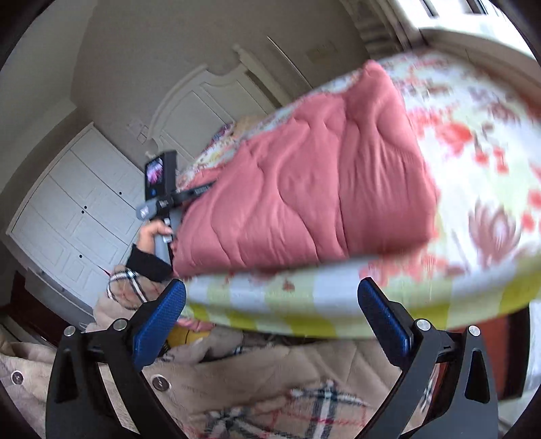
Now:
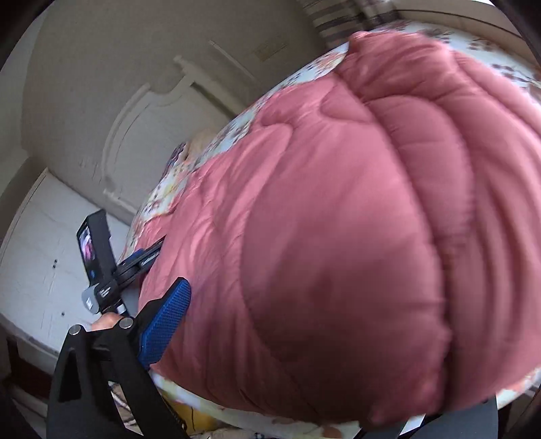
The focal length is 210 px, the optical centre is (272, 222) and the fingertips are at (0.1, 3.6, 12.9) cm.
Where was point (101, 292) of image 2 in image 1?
[161, 203]
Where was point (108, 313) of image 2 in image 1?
[158, 220]
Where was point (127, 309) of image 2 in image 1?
[171, 223]
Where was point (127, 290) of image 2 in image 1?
[174, 210]
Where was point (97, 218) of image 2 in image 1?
[170, 155]
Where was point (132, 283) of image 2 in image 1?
[182, 202]
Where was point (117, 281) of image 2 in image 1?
[173, 199]
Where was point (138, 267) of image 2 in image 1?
[191, 194]
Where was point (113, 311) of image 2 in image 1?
[162, 220]
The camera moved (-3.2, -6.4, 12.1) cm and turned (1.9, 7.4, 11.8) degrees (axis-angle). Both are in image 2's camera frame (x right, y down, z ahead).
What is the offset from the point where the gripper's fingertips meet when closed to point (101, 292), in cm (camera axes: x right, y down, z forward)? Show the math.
In image 1: (161, 203)
Lens distortion: too large to triangulate
Depth by eye ~ 16.9 cm
Right of the camera ~ -19.5 cm
Down from the camera ~ 8.0 cm
Offset = (right, down, depth) - fingertips = (-19.5, 8.0, 16.9) - (0.1, 3.6, 12.9) = (-19.6, 4.4, 4.0) cm
Between the fingers? no
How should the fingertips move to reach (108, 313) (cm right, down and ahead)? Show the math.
In image 1: (158, 220)
Lens distortion: too large to triangulate
Depth by eye ~ 17.7 cm
Right of the camera ~ -19.9 cm
Down from the camera ~ 11.1 cm
Offset = (right, down, depth) - fingertips = (-19.9, 11.1, 17.7) - (0.1, 3.6, 12.9) = (-20.0, 7.5, 4.8) cm
Between the fingers? no
